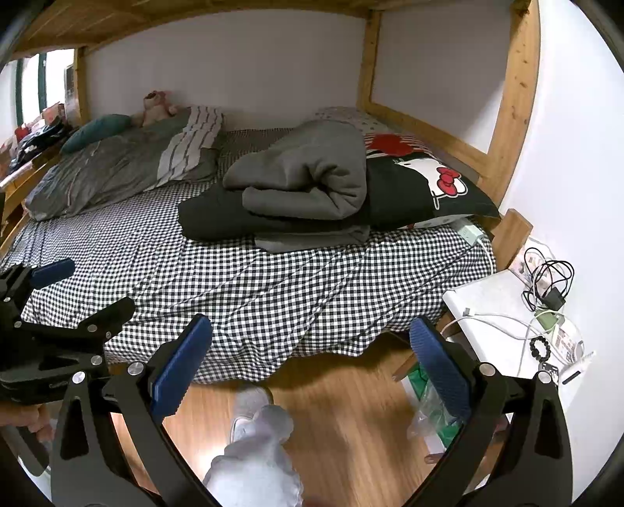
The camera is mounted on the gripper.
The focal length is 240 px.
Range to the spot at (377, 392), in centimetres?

75.1 cm

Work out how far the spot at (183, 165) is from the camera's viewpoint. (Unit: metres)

0.750 m

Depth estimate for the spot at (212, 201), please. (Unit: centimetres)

46.7 cm

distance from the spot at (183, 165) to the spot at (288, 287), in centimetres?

64.0 cm

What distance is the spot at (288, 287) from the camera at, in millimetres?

480 mm

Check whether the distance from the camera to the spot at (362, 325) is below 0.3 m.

Nope

